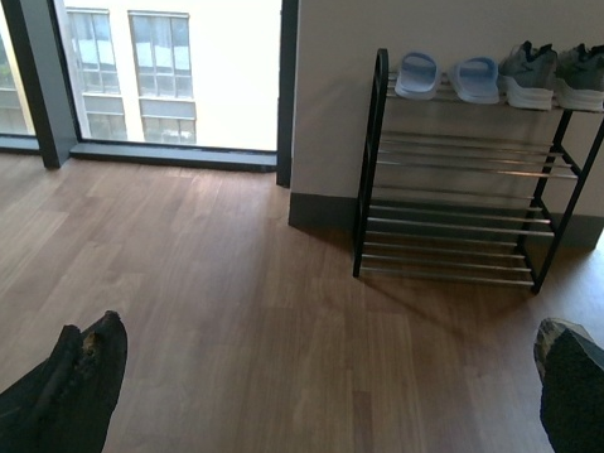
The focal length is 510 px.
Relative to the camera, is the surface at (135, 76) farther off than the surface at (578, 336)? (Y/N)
Y
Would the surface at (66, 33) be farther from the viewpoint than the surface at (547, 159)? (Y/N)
Y
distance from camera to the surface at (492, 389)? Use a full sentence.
From the look of it, the surface at (492, 389) is 0.98m from the camera.
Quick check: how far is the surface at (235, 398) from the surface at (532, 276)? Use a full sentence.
A straight line from the surface at (235, 398) to the surface at (532, 276) would be 0.79m long.
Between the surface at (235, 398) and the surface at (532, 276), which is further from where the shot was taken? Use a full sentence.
Comparing the surface at (532, 276) with the surface at (235, 398), the object at greater depth is the surface at (532, 276).
